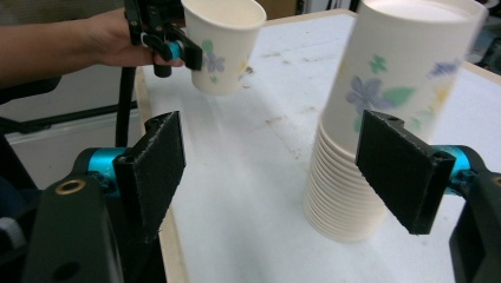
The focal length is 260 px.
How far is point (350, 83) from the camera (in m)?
0.14
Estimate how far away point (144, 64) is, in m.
0.33
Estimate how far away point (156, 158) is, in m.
0.08
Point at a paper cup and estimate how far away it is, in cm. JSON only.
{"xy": [412, 34], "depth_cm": 11.1}
